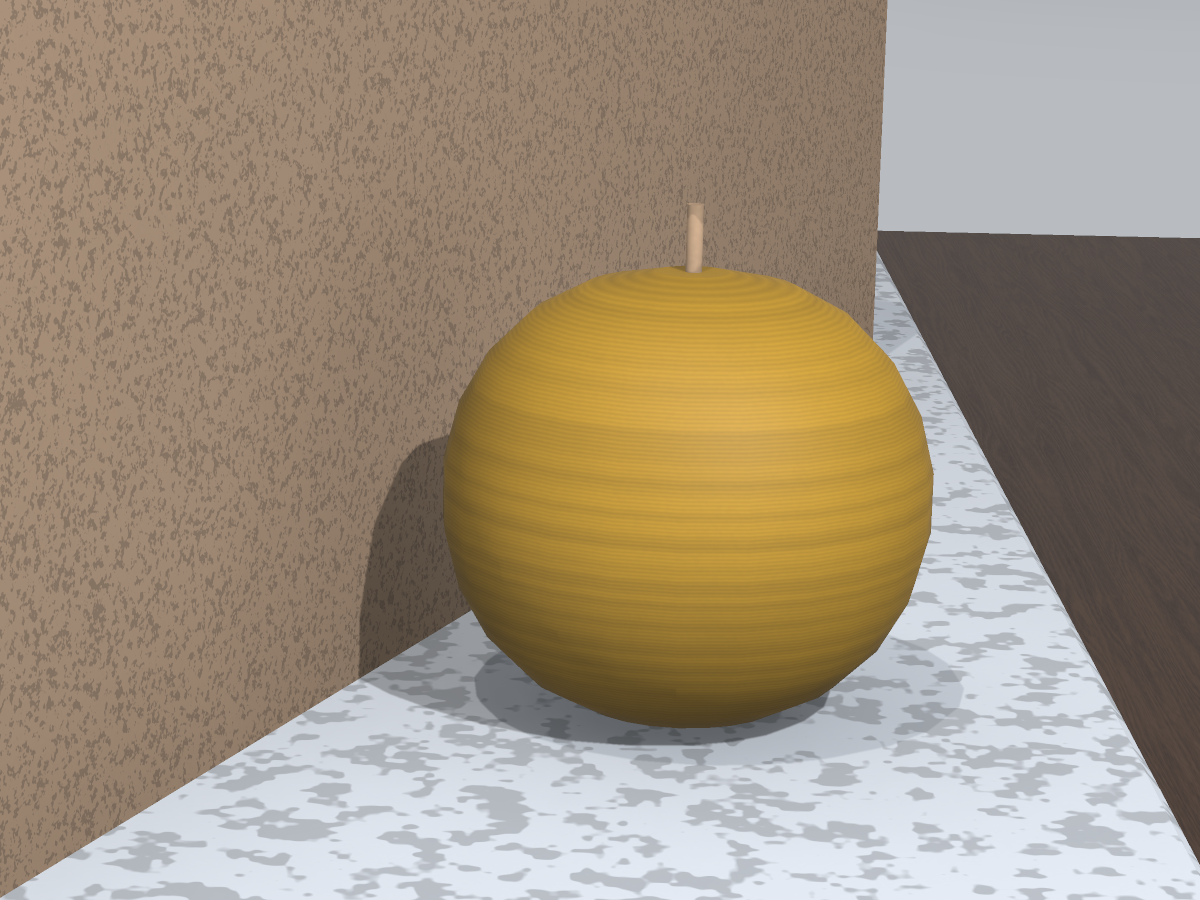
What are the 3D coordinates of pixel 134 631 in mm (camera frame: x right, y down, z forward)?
(-63, 25, 429)

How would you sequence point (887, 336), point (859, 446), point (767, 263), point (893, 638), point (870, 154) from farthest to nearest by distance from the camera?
1. point (887, 336)
2. point (870, 154)
3. point (767, 263)
4. point (893, 638)
5. point (859, 446)

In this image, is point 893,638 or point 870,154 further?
point 870,154

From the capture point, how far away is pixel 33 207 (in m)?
0.394

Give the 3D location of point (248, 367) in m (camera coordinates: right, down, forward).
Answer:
(-0.051, -0.012, 0.453)

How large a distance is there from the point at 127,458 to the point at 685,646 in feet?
0.277

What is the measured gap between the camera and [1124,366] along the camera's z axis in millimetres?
4152

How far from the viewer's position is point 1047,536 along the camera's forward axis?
324.9 cm

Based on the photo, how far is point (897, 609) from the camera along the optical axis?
1.536 ft

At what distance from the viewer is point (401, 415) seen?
0.505m

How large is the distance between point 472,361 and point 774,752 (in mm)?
98

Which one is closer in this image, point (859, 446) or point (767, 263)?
point (859, 446)

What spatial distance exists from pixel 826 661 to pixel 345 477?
0.082 m

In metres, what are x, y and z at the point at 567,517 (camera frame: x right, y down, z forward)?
(-0.005, 0.010, 0.447)

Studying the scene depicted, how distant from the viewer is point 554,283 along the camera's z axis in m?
0.561

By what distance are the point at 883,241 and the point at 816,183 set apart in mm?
4468

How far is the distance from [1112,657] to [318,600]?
2399mm

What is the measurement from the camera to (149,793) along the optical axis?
0.438 metres

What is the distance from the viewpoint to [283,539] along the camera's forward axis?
46.9cm

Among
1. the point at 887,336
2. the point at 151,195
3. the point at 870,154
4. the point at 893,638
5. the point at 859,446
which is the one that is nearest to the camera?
the point at 151,195

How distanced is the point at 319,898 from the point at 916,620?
16.5cm

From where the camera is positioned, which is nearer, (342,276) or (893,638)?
(342,276)

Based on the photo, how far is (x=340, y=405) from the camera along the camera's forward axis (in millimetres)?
483
